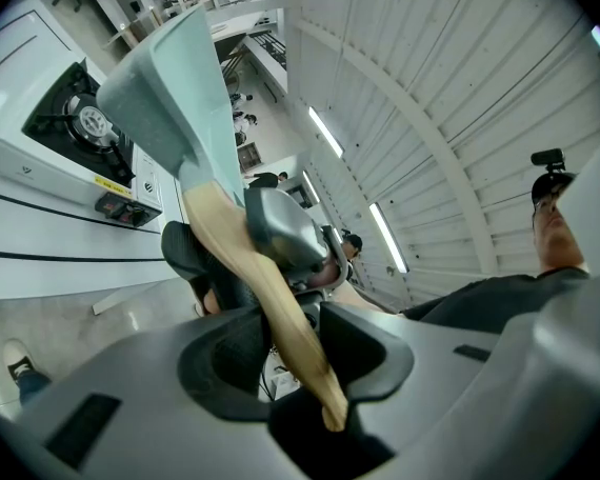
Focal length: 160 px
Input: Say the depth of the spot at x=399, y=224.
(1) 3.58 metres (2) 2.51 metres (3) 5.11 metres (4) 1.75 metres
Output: 2
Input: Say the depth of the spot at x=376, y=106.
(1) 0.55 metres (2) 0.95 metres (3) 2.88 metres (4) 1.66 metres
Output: 4
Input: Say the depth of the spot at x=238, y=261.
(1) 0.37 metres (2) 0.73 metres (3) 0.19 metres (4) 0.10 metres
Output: 4
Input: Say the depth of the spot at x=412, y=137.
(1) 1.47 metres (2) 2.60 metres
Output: 1
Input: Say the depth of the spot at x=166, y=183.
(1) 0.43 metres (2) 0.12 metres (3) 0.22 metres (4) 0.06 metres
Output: 1
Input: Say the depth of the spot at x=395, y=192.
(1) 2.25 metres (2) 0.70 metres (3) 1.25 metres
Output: 1
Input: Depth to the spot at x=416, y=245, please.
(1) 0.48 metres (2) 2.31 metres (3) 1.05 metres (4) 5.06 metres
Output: 2
